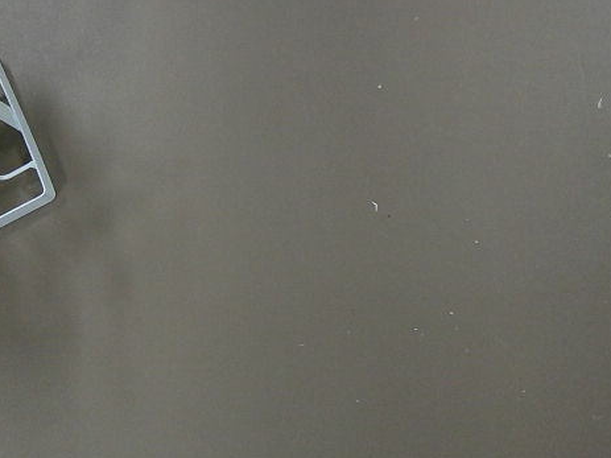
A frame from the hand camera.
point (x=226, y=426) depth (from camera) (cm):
40.0
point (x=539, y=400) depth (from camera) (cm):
38.3
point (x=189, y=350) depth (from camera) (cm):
41.1
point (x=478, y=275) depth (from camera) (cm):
40.0
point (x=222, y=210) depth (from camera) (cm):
42.5
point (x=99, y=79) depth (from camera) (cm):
45.2
